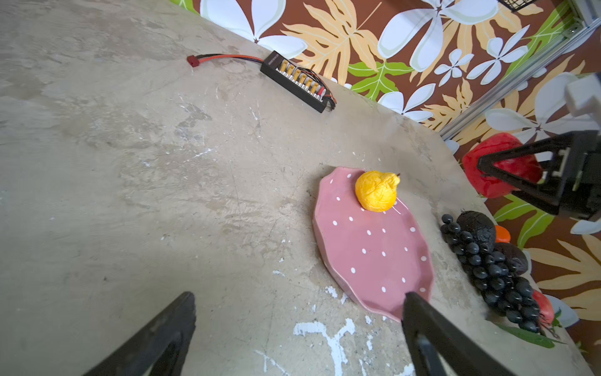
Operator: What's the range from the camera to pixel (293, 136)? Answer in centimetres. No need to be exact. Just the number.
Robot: 34
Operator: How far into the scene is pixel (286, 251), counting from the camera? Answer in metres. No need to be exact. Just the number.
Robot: 0.23
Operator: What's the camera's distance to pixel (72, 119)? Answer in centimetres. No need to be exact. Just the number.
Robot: 19
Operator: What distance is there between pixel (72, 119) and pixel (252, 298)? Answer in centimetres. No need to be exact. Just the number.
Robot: 23
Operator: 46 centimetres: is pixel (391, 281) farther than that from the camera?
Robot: No
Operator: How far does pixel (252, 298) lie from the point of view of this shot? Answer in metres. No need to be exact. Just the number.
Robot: 0.19
